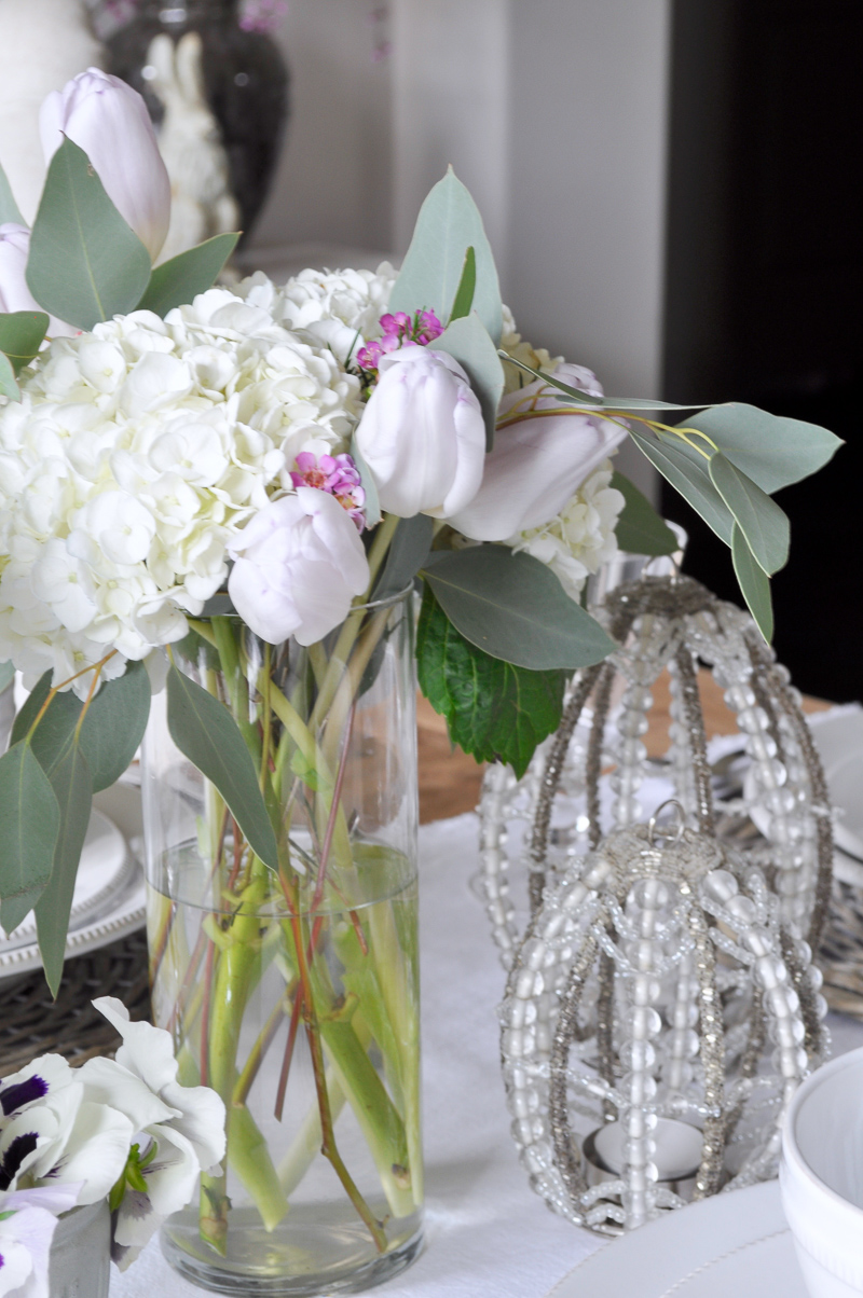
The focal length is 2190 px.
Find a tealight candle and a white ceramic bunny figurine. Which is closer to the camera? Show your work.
Tealight candle: at (665, 1156), depth ≈ 69.6 cm
White ceramic bunny figurine: at (189, 146), depth ≈ 197.4 cm
Comparison: 69.6 < 197.4
Closer: tealight candle
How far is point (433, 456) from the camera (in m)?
0.570
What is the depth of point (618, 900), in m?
0.664
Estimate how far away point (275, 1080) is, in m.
0.649
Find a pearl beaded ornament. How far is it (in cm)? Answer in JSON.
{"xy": [657, 1022], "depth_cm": 65.5}
